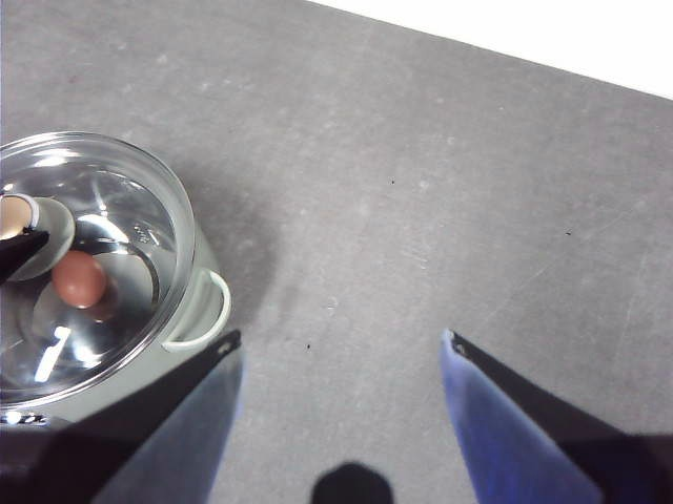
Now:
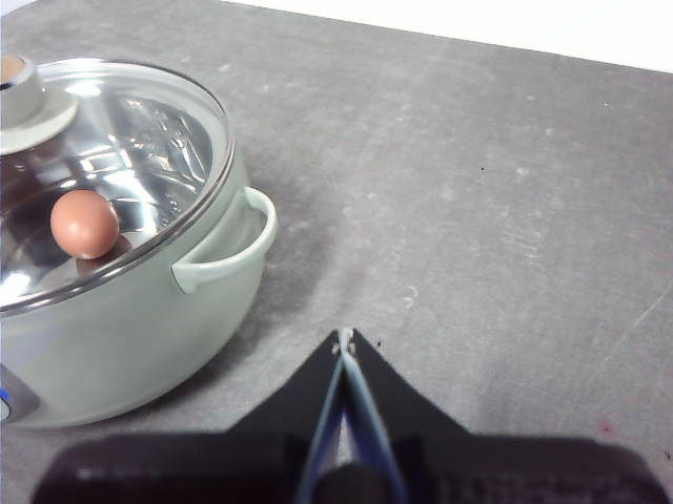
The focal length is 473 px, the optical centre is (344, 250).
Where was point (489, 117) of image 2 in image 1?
[403, 124]
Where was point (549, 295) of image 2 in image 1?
[430, 301]
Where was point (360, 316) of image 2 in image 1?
[295, 325]
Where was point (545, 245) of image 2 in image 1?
[432, 256]
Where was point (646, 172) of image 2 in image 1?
[518, 184]
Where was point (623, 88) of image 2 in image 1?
[518, 89]
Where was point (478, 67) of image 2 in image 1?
[399, 61]
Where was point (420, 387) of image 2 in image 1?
[336, 378]
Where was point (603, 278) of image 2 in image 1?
[469, 285]
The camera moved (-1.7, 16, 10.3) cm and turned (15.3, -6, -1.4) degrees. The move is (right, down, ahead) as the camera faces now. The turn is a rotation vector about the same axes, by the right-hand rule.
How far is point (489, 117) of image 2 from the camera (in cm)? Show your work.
Match in image 1: (403, 124)
Lens distortion: small
Corrected for the turn = (403, 124) rotated by (-15.3, 6, 1.4) degrees = (453, 254)
Disparity in y = 254 − 117 = 137 px
Pixels from centre = 254 − 250 = 4 px
Depth = (focal length × move down − pixels from centre × move ahead) / disparity = (473 × 16 − 4 × 10.3) / 137 = (7568 − 41.2) / 137 = 7526.8 / 137 = 54.9 cm
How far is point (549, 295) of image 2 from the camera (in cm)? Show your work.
Match in image 1: (430, 301)
Lens distortion: small
Corrected for the turn = (430, 301) rotated by (-15.3, 6, 1.4) degrees = (488, 442)
Disparity in y = 442 − 295 = 147 px
Pixels from centre = 442 − 250 = 192 px
Depth = (focal length × move down − pixels from centre × move ahead) / disparity = (473 × 16 − 192 × 10.3) / 147 = (7568 − 1977.6) / 147 = 5590.4 / 147 = 38.0 cm
